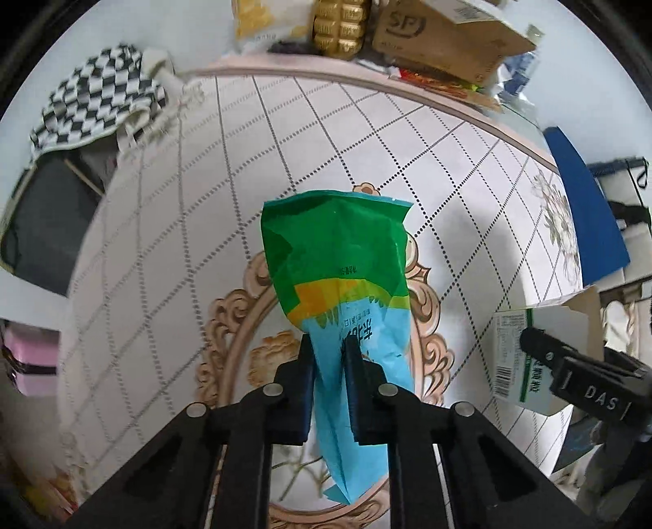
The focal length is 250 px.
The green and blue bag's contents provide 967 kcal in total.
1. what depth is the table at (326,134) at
29.0 cm
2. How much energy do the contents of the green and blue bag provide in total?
967 kcal
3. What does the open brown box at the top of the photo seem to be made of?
It seems to be made of cardboard.
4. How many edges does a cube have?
12 edges
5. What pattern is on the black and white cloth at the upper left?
A checkerboard pattern
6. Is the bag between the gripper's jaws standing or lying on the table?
Yes, it's on the table.
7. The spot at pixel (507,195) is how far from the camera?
29.9 cm
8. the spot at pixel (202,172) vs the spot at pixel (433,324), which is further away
The spot at pixel (202,172)
